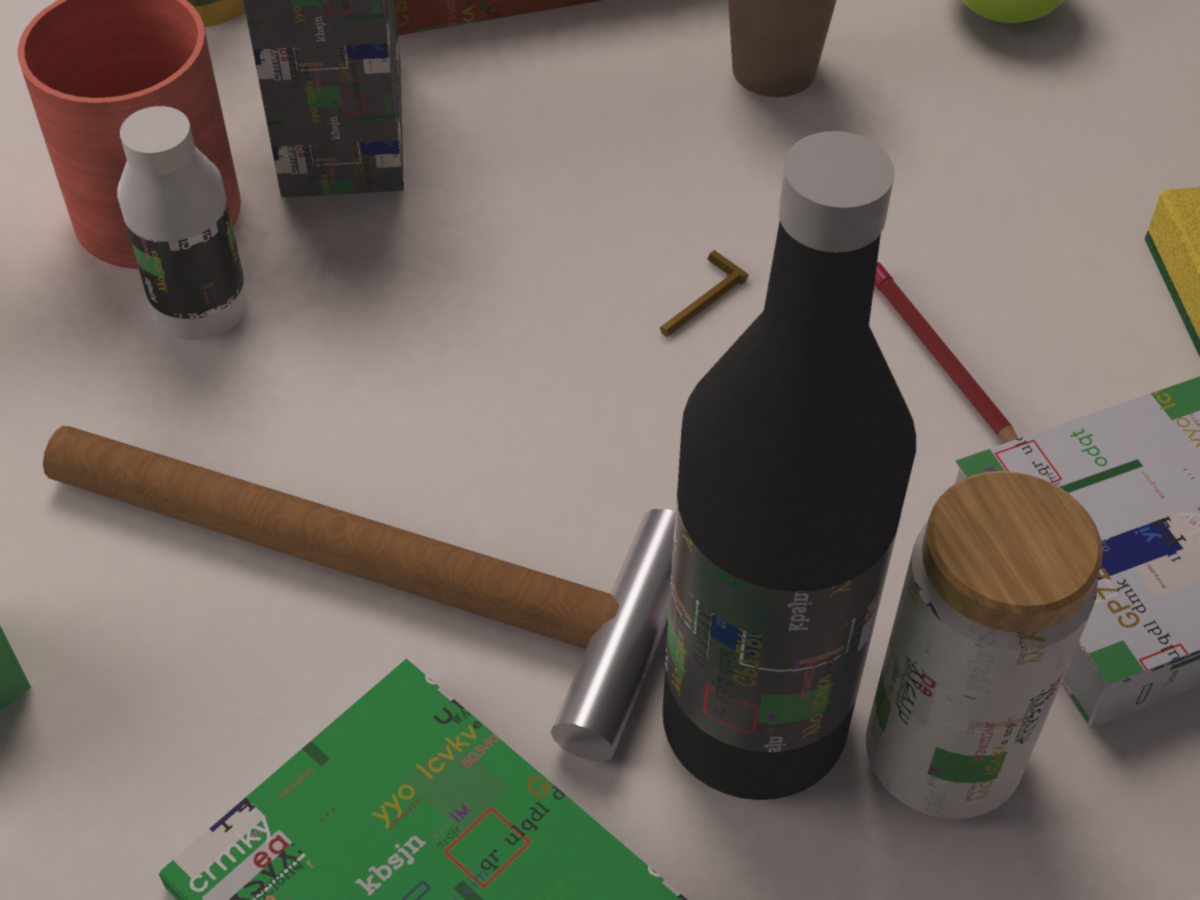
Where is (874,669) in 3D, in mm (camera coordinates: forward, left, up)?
(725, -114, -91)

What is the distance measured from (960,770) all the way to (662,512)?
6.71 inches

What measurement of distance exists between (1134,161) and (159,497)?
20.70 inches

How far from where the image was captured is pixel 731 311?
2.780ft

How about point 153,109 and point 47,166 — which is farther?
point 47,166

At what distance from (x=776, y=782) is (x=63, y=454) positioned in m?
0.339

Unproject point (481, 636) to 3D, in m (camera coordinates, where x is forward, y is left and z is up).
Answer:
(0.734, 0.050, -0.078)

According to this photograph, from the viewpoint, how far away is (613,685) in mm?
690

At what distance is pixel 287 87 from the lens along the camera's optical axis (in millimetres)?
837

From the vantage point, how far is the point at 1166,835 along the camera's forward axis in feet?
2.230

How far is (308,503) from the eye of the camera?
74.6 centimetres

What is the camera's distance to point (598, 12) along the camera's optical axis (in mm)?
987

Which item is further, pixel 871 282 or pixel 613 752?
pixel 613 752

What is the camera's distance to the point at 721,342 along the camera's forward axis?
0.835 metres

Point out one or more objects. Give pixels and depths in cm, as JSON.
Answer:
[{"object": "bottle", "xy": [180, 227], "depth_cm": 77.6}, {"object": "hex key", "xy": [709, 295], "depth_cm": 84.6}]

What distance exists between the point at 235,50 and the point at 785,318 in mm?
557

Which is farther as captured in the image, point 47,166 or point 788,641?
point 47,166

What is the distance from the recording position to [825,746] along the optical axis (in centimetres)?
66.9
